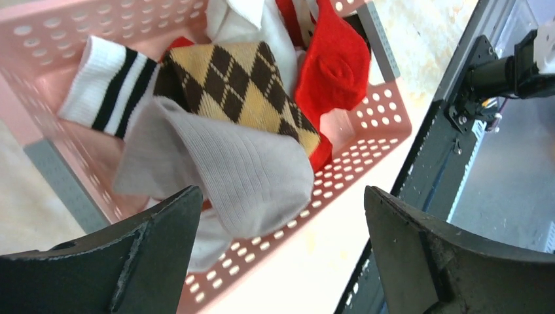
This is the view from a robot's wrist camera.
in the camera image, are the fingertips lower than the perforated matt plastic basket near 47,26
Yes.
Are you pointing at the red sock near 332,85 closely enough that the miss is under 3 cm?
No
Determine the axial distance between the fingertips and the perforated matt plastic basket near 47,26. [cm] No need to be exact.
Looks like 8 cm.
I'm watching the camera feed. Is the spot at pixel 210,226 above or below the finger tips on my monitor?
In the picture, the spot at pixel 210,226 is below the finger tips.
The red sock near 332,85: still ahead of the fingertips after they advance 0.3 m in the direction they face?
No
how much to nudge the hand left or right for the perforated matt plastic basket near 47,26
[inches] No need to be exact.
About 5 in to the left.
